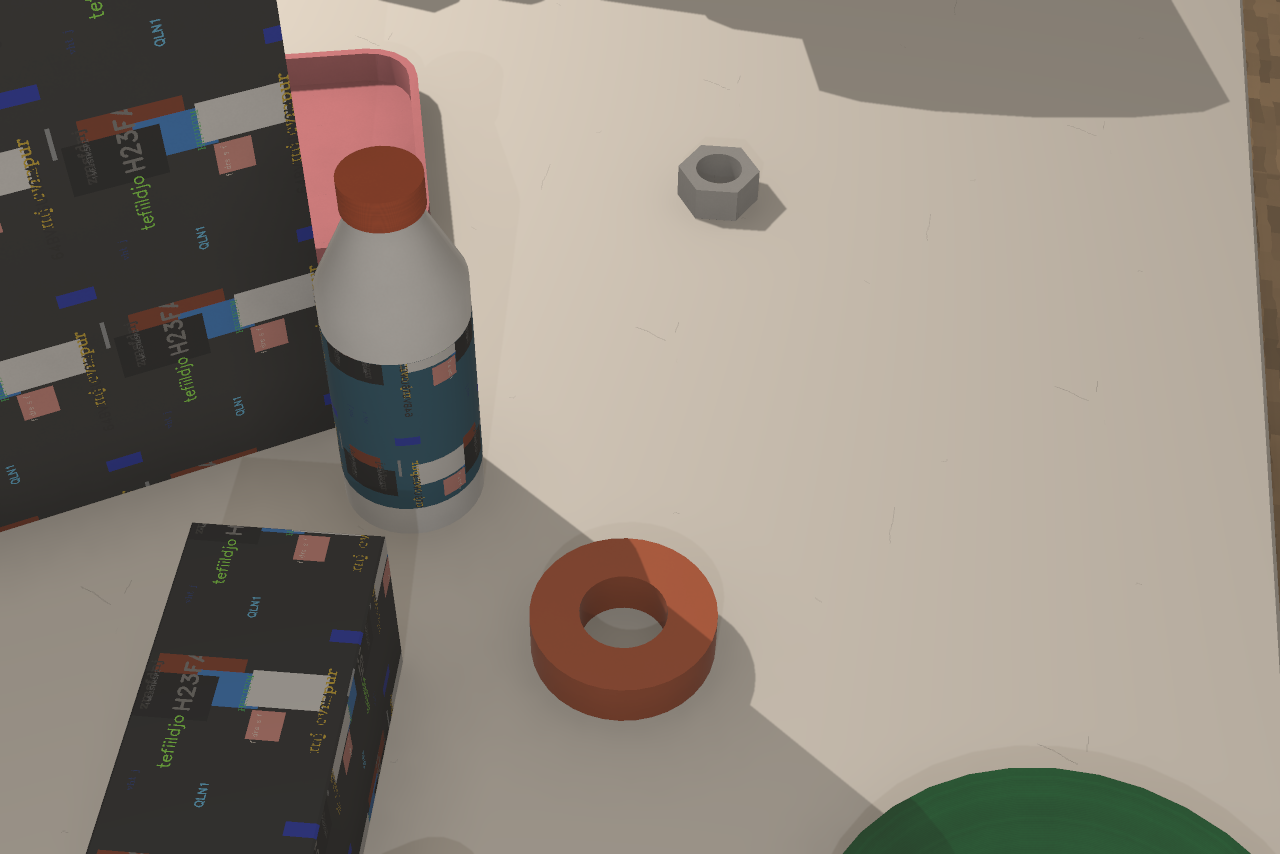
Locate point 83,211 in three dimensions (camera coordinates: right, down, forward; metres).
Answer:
(-0.188, -0.073, 0.616)

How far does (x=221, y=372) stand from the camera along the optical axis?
2.273 feet

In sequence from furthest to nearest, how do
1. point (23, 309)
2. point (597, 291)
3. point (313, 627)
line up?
1. point (597, 291)
2. point (23, 309)
3. point (313, 627)

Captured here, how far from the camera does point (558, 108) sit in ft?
2.902

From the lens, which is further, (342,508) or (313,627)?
(342,508)

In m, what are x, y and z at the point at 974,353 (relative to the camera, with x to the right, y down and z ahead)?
(0.142, -0.031, 0.775)

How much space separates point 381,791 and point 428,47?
1.406 ft

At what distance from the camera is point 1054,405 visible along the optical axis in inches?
29.73

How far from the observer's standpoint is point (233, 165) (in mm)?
629

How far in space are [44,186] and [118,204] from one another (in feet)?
0.087

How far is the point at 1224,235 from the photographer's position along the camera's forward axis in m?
0.828

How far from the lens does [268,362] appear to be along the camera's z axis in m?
0.700

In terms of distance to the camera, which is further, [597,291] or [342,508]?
[597,291]

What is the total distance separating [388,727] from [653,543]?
0.118 metres

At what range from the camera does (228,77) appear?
604mm

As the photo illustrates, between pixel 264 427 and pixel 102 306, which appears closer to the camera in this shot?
pixel 102 306

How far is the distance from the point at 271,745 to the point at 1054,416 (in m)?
0.359

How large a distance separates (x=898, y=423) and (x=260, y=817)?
0.324 metres

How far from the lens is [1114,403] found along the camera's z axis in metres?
0.756

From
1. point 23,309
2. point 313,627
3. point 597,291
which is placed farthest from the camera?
point 597,291

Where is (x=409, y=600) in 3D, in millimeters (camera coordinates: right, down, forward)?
(-86, 65, 683)

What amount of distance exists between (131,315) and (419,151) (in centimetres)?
21.2

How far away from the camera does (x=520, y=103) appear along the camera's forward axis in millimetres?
887
